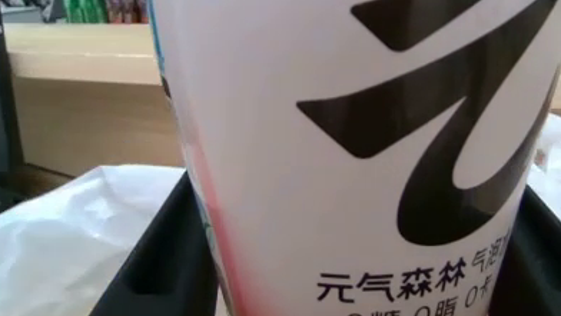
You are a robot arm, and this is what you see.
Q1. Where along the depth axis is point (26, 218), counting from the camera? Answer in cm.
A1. 17.8

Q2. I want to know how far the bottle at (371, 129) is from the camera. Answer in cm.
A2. 5.7

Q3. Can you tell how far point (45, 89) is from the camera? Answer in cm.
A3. 44.1

